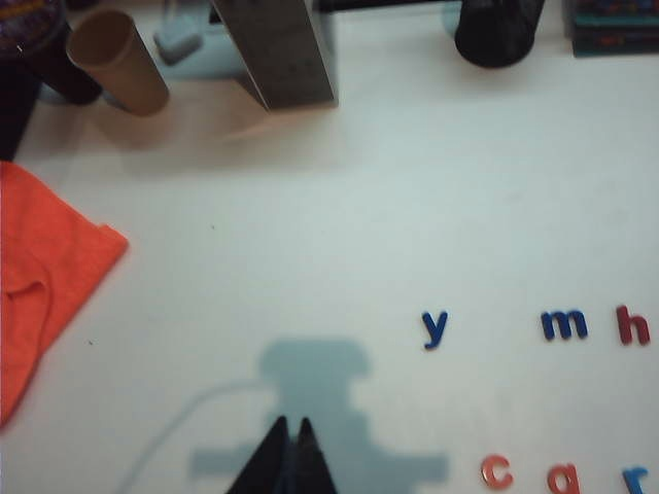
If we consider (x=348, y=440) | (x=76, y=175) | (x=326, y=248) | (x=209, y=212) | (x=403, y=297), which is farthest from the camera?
(x=76, y=175)

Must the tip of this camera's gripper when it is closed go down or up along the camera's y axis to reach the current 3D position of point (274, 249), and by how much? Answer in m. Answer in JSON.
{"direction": "up", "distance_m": 0.037}

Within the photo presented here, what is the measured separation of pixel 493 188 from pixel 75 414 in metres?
0.452

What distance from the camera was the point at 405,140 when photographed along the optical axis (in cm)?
49.2

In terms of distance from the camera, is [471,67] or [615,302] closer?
[615,302]

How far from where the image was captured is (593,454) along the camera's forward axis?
36.4cm

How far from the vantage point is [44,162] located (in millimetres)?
554

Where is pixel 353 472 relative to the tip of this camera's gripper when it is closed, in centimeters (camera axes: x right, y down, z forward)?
(2.2, 14.6, 29.0)

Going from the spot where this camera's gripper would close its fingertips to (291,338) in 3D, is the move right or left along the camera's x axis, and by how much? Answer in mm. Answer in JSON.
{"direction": "left", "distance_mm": 34}

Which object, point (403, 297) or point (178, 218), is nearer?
point (403, 297)

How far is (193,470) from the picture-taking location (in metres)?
0.405

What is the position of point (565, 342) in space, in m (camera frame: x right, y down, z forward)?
(0.192, 0.079, 0.398)

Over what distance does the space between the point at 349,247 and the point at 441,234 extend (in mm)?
89

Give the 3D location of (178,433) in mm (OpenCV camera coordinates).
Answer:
(-142, 165, 419)

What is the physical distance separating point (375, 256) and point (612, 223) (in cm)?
21.7

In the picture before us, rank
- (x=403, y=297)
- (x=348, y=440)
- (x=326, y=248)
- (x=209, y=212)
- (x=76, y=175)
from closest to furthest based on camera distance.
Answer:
(x=348, y=440) < (x=403, y=297) < (x=326, y=248) < (x=209, y=212) < (x=76, y=175)

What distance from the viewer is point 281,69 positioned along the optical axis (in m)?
0.463

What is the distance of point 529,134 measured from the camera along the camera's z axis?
0.474 m

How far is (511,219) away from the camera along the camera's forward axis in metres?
0.444

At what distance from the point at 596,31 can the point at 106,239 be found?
549 millimetres

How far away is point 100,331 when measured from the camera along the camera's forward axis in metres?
0.465

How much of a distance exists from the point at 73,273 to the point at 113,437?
0.169 meters

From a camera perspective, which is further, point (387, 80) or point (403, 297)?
point (387, 80)

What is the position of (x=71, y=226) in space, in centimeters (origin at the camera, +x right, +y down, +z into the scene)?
(-28.6, -2.3, 50.4)

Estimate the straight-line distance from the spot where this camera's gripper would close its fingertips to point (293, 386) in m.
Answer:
0.336

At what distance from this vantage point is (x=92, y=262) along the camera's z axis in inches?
18.65

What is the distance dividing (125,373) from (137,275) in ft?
0.321
